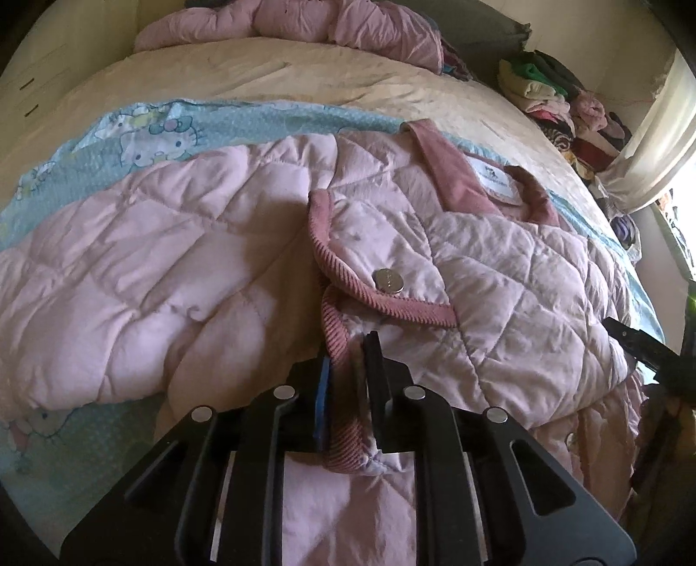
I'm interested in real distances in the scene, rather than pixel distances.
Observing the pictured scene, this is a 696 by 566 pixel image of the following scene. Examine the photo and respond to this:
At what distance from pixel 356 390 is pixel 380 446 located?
0.029m

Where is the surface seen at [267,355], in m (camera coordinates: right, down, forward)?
(-0.036, 0.035, 0.112)

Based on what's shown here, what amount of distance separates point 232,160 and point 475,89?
1.249 m

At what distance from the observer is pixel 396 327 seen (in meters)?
0.119

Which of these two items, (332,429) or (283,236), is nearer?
(332,429)

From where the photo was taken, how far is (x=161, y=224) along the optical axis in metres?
0.127

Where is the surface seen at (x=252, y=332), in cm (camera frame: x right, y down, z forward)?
(-4.3, 2.5, 11.5)

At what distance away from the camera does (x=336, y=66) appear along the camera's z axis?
20.89 inches

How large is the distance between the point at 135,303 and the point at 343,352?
0.097 metres

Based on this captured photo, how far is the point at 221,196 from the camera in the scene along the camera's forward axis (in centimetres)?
15.3

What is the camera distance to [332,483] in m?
0.089

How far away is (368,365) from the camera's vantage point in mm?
91

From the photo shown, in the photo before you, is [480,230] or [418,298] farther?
[480,230]

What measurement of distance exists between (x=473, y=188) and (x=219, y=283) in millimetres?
230

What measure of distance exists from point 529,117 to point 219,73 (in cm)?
149.2

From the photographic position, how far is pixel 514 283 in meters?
0.144

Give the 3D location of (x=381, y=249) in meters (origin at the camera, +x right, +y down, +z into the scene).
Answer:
(0.017, -0.014, 0.134)

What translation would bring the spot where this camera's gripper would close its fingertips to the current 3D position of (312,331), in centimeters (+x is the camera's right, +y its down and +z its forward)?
(-1.7, -0.9, -0.5)

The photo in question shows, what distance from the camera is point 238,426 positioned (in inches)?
2.61

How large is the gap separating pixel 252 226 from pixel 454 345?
0.126 metres

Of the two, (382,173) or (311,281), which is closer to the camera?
(311,281)

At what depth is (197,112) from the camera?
10.60 inches

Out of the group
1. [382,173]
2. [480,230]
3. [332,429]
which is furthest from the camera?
[382,173]

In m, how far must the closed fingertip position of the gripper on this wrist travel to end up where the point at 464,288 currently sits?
0.070

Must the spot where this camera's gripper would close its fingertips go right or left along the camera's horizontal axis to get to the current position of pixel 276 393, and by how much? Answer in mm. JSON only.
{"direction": "left", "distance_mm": 21}

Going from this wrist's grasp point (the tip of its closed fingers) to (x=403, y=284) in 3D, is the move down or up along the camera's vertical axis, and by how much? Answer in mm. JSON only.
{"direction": "up", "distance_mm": 32}

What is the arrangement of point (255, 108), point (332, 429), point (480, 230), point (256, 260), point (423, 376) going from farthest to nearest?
point (255, 108) → point (480, 230) → point (256, 260) → point (423, 376) → point (332, 429)
